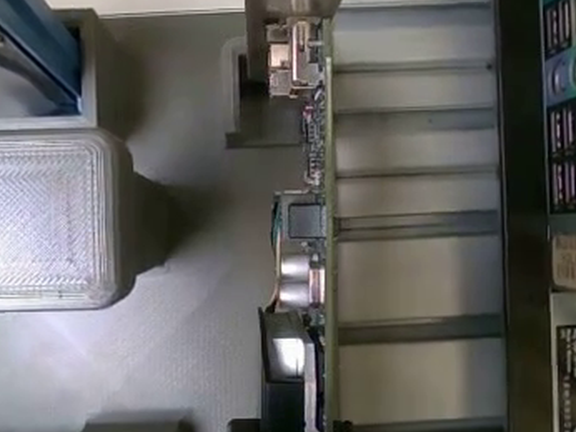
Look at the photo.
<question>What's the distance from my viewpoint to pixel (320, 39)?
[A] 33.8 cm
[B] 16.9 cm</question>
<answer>B</answer>
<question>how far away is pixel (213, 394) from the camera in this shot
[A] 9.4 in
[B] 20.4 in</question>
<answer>A</answer>
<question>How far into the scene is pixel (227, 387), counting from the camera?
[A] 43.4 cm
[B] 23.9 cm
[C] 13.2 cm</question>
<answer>B</answer>
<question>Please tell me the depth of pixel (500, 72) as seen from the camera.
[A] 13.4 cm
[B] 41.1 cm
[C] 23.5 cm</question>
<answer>C</answer>
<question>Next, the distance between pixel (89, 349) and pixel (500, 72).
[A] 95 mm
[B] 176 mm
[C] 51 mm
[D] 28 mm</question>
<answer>B</answer>
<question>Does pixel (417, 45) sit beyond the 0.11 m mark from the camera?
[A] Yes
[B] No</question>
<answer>A</answer>
